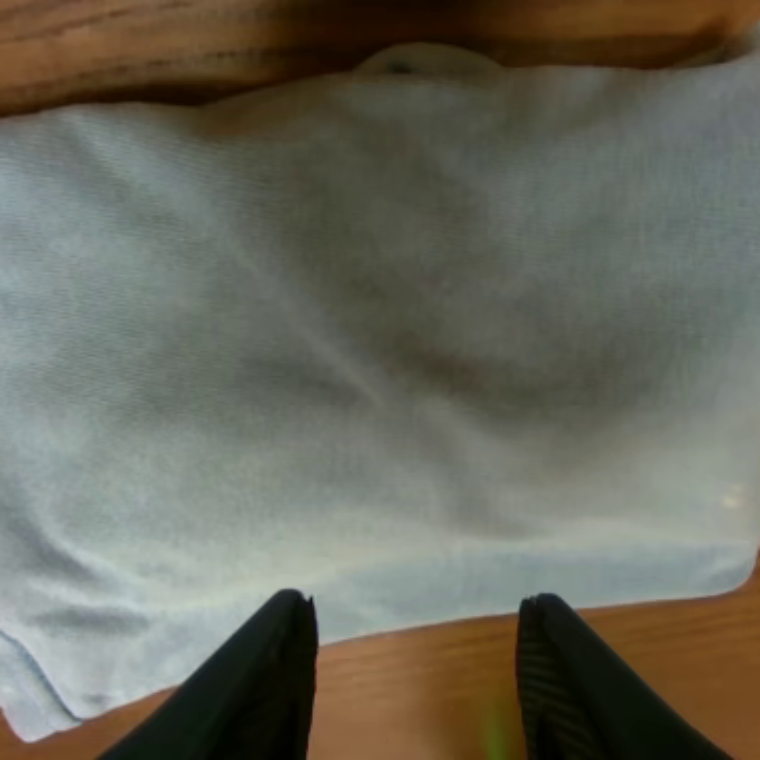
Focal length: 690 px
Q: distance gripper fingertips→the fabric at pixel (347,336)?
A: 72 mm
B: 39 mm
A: A
